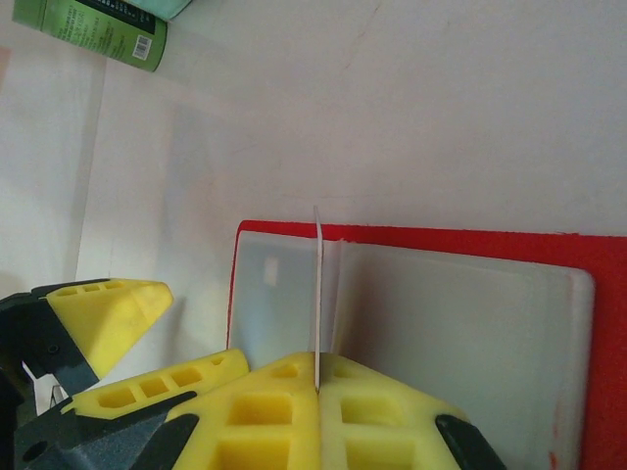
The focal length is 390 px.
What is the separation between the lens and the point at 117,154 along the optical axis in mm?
443

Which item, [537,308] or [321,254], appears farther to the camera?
[321,254]

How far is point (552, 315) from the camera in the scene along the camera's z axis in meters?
0.083

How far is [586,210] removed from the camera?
8.2 centimetres

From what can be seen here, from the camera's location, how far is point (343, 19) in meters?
0.154

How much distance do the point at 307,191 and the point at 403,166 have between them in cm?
4.8

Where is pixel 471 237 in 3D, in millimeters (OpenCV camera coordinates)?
(42, 1, 100)

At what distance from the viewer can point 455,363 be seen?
97mm

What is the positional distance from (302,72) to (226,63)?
0.088 m

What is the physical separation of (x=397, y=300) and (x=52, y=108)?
644mm

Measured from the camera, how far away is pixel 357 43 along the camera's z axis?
5.74 inches

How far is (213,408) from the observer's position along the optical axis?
66 mm

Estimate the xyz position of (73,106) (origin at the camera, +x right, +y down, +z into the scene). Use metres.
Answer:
(-0.363, -0.197, 0.582)

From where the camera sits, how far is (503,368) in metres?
0.089

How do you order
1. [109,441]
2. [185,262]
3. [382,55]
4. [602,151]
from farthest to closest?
[185,262] > [382,55] > [109,441] > [602,151]

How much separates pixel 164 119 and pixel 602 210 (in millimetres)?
317

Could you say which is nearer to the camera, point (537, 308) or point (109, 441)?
point (537, 308)

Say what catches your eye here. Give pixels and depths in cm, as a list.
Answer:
- credit card (318,284): 12.3 cm
- open card holder (460,333): 9.8 cm
